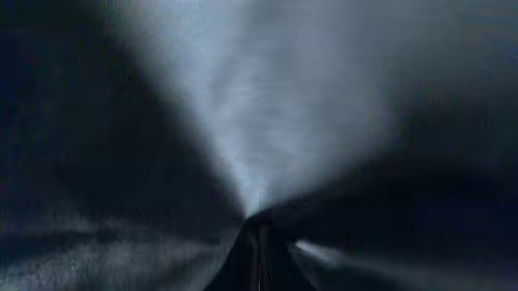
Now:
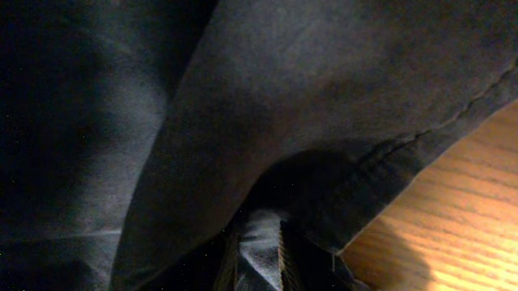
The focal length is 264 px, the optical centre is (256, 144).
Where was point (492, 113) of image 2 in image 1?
out of view
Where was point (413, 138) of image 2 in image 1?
out of view
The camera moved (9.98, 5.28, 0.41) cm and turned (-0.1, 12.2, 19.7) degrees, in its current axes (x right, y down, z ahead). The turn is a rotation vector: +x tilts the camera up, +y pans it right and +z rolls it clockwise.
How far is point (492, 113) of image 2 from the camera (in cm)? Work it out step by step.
Match in image 1: out of view, so can't triangulate
Depth by eye: about 7.0 cm
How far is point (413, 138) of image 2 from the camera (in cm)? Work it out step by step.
Match in image 1: out of view, so can't triangulate
Depth by eye: about 7.9 cm
